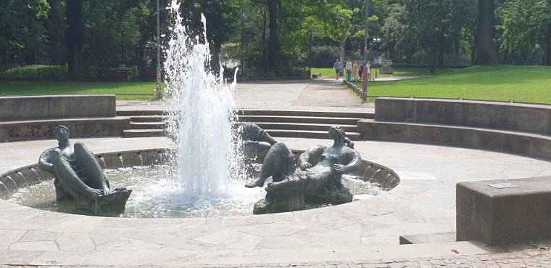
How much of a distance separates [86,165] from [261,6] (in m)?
35.3

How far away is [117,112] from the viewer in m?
16.3

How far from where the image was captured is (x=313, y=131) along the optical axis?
15.1 metres

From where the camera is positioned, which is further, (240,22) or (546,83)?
(240,22)

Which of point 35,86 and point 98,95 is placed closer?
point 98,95

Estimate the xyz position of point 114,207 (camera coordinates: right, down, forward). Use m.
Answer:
(-2.27, 1.03, 8.38)

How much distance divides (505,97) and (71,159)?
14964 mm

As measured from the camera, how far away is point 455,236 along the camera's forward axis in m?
5.61

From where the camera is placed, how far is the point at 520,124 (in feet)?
43.2

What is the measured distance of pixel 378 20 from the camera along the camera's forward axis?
2485 inches

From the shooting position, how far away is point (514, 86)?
2274 cm

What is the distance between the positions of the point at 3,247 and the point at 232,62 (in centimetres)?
3947

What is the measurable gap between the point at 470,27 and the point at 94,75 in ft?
95.6

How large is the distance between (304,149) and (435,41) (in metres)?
35.9

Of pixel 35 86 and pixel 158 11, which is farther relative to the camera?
pixel 35 86

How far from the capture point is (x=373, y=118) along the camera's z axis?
1556 cm

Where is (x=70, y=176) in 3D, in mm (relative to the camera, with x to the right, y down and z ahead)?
(-2863, 595, 8304)

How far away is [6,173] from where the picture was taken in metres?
9.91

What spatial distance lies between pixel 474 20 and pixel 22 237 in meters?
42.6

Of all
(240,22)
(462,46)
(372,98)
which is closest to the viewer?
(372,98)

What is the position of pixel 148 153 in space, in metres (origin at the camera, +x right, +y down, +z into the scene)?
(-2.65, 0.40, 12.39)

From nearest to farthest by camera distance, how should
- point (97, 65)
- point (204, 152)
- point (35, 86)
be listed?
1. point (204, 152)
2. point (35, 86)
3. point (97, 65)

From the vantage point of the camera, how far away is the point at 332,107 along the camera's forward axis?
18.2 meters
